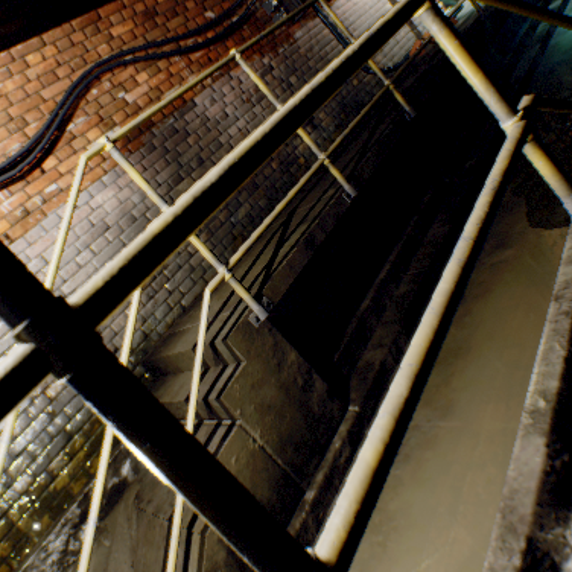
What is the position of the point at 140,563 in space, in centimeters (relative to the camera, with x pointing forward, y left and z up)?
(297, 84, -153)

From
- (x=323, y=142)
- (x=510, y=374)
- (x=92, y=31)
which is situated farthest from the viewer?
(x=323, y=142)

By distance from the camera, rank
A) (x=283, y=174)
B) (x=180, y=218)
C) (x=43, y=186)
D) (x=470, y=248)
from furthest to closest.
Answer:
1. (x=283, y=174)
2. (x=43, y=186)
3. (x=470, y=248)
4. (x=180, y=218)

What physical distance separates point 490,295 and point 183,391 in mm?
1997

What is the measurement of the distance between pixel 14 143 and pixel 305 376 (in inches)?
108

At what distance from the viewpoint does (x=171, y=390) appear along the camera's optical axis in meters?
3.31

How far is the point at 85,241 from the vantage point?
3715 millimetres

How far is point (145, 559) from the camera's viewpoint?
9.64 feet

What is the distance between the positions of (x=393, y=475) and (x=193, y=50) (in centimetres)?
417

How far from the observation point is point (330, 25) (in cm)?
595

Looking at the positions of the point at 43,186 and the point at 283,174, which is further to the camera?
the point at 283,174

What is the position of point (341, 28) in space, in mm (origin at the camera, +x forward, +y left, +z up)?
(3925, -473, 2223)

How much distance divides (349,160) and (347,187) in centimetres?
76

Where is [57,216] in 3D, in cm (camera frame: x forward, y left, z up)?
(361, 178, 55)

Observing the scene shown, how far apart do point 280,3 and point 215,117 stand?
2076 millimetres

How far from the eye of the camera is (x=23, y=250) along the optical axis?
3431 millimetres

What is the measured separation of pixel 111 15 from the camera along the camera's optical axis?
4.05 meters

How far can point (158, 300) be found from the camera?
157 inches

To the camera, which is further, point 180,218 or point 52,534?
point 52,534

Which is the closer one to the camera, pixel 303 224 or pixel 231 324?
pixel 231 324

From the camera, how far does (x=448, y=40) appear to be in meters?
1.27

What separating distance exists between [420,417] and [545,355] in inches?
71.7

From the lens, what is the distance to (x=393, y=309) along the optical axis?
11.8 ft
